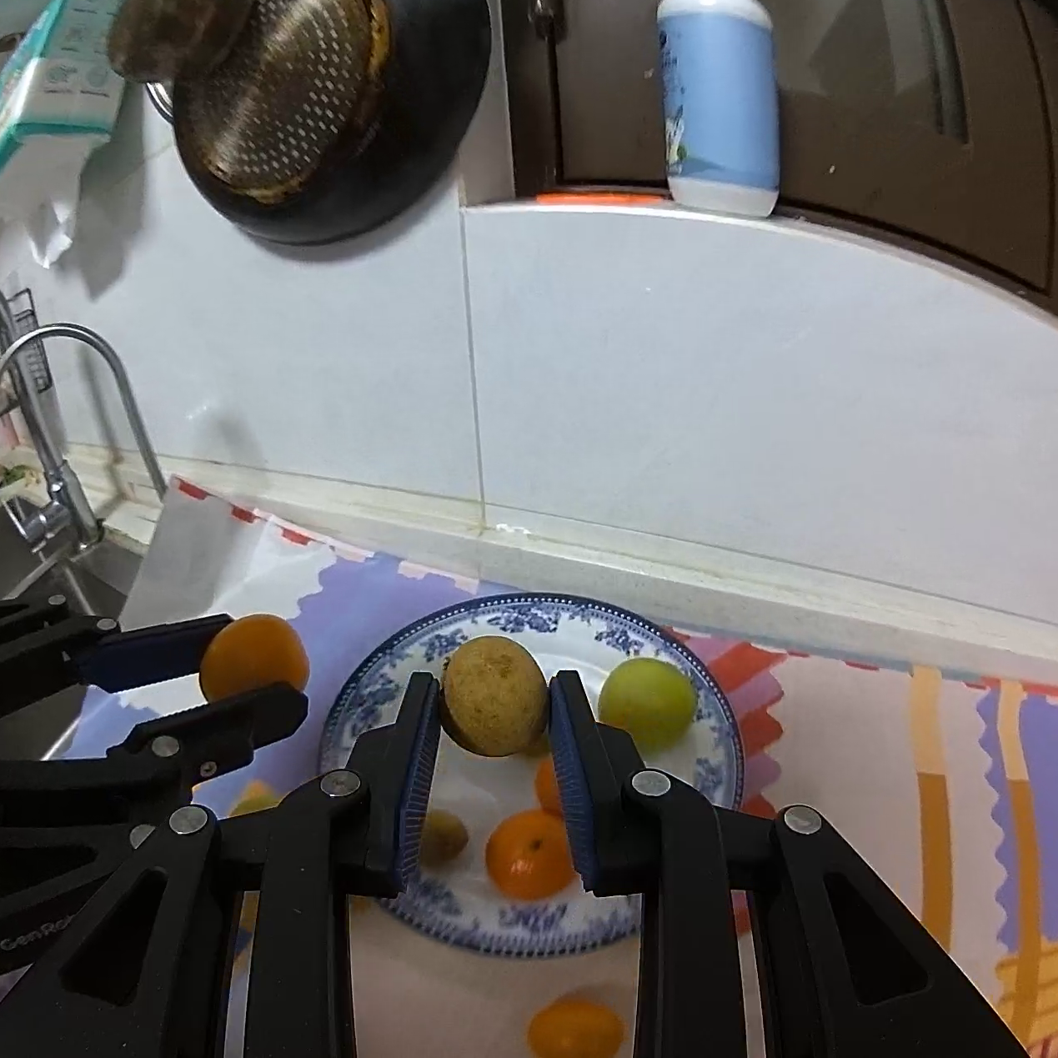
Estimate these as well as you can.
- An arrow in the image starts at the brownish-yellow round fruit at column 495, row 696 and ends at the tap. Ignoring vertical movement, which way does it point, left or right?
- left
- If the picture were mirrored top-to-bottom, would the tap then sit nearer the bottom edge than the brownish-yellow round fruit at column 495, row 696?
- yes
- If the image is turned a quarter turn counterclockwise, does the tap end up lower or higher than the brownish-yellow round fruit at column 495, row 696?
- lower
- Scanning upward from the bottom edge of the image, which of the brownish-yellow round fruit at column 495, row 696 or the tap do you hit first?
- the brownish-yellow round fruit
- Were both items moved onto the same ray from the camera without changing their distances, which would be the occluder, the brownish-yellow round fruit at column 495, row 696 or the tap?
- the brownish-yellow round fruit
